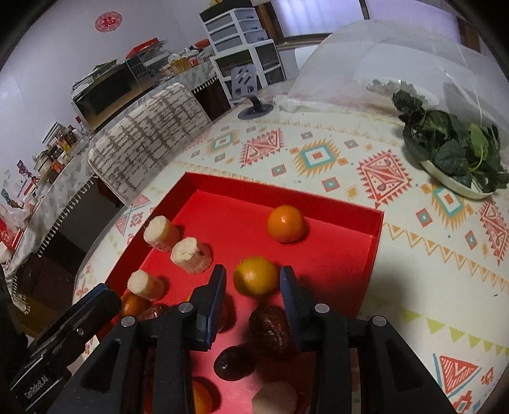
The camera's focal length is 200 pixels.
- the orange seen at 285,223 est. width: 3.0 cm
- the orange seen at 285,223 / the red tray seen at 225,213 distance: 8.7 cm
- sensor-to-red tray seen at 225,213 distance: 21.6 cm
